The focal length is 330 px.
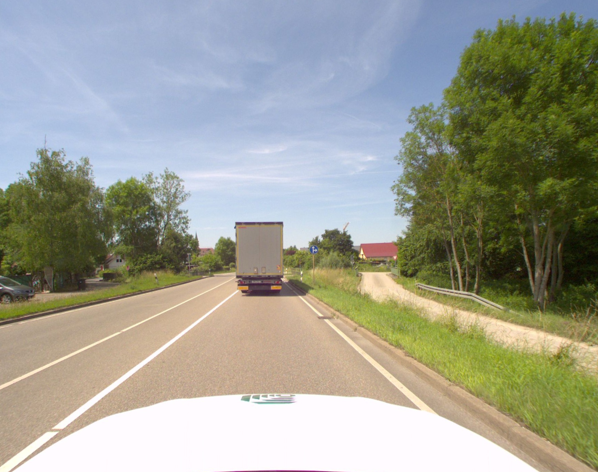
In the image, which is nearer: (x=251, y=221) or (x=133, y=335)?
(x=133, y=335)

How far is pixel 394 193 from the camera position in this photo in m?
27.4

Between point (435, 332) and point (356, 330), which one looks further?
point (356, 330)

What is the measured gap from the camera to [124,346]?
6.10 m

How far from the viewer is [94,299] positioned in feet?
47.2

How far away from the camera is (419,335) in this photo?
619 centimetres

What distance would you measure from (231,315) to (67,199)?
1063 inches

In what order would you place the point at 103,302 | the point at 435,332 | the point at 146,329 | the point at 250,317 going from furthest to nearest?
the point at 103,302, the point at 250,317, the point at 146,329, the point at 435,332

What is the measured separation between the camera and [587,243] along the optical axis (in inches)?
1045

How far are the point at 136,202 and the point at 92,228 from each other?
15877mm

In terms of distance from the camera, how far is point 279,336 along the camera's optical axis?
281 inches

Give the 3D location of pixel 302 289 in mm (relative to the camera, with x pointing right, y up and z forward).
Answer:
(122, -3359, 20964)

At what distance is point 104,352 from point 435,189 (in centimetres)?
2269

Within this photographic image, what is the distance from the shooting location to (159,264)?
133ft

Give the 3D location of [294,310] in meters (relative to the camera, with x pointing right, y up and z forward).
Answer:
(-0.23, -2.60, 11.72)

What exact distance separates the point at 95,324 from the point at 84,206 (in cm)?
2589

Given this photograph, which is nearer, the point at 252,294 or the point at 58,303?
the point at 58,303

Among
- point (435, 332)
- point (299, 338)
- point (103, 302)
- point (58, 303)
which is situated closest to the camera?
point (435, 332)

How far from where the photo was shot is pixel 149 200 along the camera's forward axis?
142 feet

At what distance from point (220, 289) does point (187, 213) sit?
3450 cm

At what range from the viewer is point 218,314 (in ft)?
34.9

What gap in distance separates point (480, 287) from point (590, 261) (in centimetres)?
979

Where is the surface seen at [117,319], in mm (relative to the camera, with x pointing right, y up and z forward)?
(-5586, -2512, 9498)
